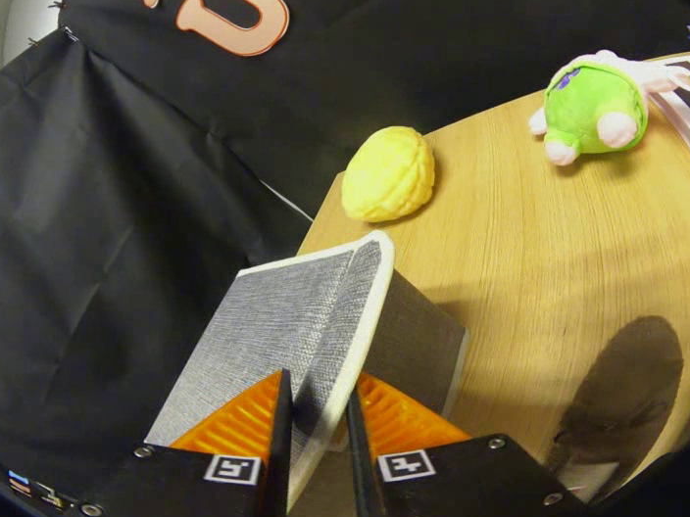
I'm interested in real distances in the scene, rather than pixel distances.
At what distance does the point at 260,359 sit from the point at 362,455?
118 mm

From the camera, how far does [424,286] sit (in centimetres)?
37.4

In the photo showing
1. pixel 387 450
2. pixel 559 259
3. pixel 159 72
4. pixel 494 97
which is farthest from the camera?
pixel 159 72

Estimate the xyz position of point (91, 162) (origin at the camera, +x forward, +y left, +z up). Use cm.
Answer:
(69.7, 75.1, 32.0)

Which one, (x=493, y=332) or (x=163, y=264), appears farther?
(x=163, y=264)

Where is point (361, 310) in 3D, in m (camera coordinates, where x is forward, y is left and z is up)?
(0.146, -0.008, -0.028)

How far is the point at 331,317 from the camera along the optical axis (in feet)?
0.527

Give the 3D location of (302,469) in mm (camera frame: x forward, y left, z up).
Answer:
(104, 15, -101)

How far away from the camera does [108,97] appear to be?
2.328ft

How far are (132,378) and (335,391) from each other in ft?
3.209

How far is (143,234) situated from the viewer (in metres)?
0.783

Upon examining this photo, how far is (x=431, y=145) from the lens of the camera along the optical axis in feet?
1.773

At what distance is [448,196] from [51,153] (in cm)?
111.3

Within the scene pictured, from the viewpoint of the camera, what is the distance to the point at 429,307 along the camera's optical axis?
23.6 centimetres

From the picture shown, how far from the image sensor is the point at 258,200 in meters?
0.940

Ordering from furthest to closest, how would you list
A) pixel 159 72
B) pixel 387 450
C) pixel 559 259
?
1. pixel 159 72
2. pixel 559 259
3. pixel 387 450

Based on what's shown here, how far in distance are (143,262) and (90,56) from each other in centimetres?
92.3

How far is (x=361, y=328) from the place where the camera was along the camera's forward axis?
0.140 meters

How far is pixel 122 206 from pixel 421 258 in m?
0.828

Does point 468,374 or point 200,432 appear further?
point 468,374

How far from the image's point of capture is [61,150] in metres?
0.651

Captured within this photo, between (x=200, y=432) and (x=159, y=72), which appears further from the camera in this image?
(x=159, y=72)

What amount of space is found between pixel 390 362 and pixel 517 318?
147mm
